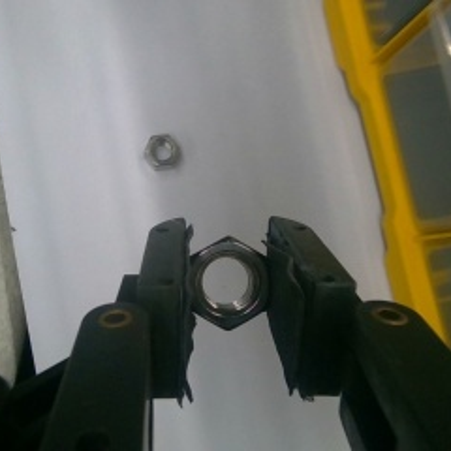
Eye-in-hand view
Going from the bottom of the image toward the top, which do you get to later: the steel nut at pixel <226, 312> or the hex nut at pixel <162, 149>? the hex nut
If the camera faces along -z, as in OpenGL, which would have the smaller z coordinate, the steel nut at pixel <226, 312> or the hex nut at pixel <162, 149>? the hex nut
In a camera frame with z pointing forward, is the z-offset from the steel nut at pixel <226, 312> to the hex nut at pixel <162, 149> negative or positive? positive
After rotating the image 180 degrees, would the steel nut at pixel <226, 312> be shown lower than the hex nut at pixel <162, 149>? no
